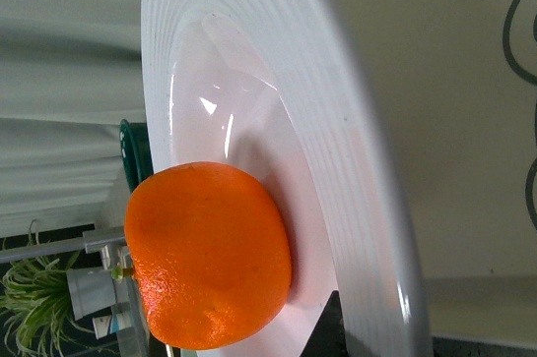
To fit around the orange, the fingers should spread 5.5 centimeters.
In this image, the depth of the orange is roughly 13.3 centimeters.
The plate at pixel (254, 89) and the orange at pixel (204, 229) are 5.7 centimeters apart.
